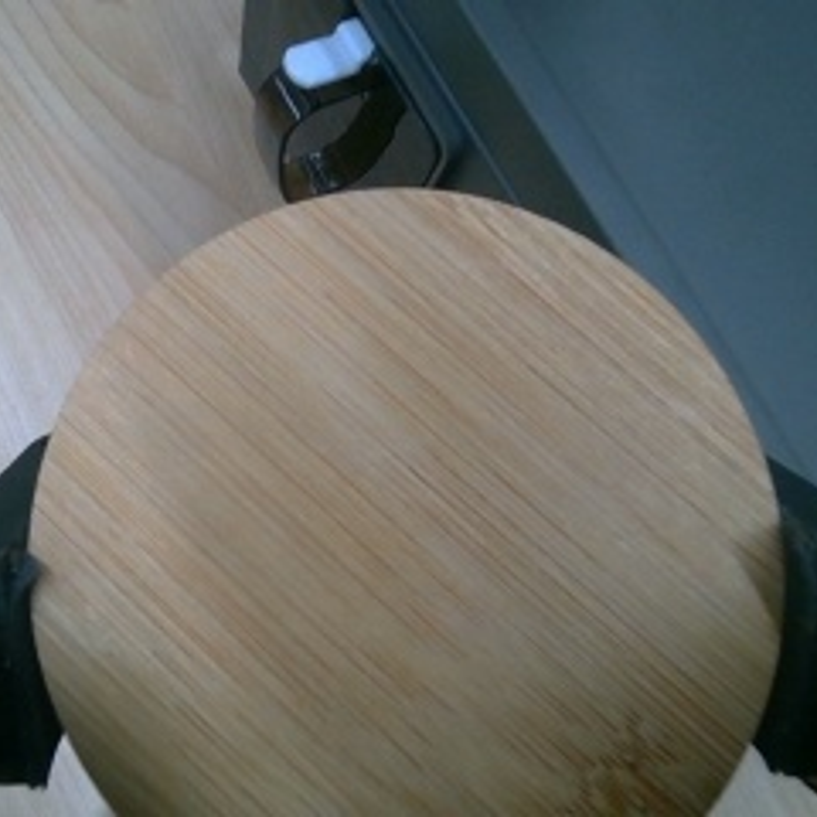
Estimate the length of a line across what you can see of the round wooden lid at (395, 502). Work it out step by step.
Physical size ≈ 7.1 cm
Opposite edges: (39, 502), (771, 502)
Size in pixels = 771 - 39 = 732 px
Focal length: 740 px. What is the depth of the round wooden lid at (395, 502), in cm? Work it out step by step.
Distance = focal length · physical size / size in pixels = 740 · 7.1 / 732 = 7.2 cm
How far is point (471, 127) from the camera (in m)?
0.174
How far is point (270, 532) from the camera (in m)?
0.071
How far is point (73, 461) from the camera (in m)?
0.072
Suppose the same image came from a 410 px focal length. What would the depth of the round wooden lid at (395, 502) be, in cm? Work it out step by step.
Distance = focal length · physical size / size in pixels = 410 · 7.1 / 732 = 4.0 cm
